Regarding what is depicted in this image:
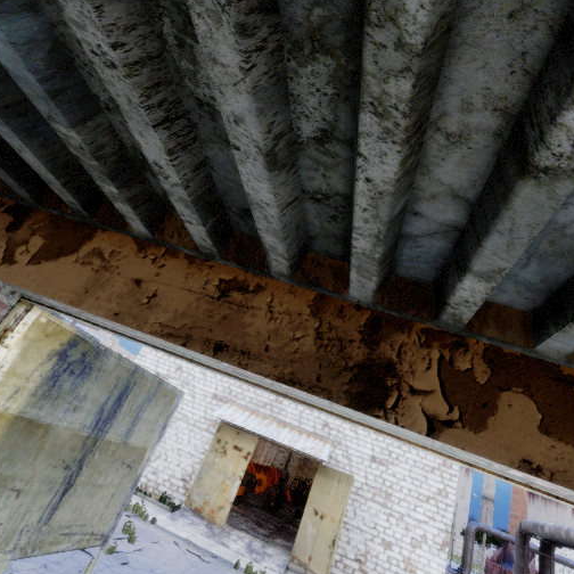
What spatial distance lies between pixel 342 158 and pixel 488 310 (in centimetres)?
123

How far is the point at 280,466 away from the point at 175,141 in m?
74.7

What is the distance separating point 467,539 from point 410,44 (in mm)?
42521

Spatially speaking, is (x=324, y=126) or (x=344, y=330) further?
(x=344, y=330)

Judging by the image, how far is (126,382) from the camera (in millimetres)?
4154

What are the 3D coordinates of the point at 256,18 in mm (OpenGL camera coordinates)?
(-88, 799, -1030)

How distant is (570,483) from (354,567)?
19060mm

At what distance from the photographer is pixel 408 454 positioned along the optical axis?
18.6 m

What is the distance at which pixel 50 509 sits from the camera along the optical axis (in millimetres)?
3692

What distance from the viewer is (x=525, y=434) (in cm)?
184

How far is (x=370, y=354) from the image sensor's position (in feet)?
6.97

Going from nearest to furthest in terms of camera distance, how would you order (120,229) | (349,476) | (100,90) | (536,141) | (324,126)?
(536,141), (324,126), (100,90), (120,229), (349,476)

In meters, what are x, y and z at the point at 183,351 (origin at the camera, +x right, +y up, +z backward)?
(-0.64, -0.40, -2.41)

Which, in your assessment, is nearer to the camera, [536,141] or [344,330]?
[536,141]

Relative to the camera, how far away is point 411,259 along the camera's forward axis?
6.32 ft

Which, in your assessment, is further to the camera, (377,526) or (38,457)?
(377,526)

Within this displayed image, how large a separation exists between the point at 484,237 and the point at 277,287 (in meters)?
1.35

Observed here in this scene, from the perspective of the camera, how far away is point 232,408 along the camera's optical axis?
2024 centimetres

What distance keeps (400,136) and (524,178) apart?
15.9 inches

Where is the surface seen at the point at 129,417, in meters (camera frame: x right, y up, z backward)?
(-1.74, -1.43, -4.35)

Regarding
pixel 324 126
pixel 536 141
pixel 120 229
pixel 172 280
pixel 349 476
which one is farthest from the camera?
pixel 349 476

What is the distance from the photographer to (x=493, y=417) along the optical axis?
74.6 inches

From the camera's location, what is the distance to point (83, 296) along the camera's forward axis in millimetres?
2551
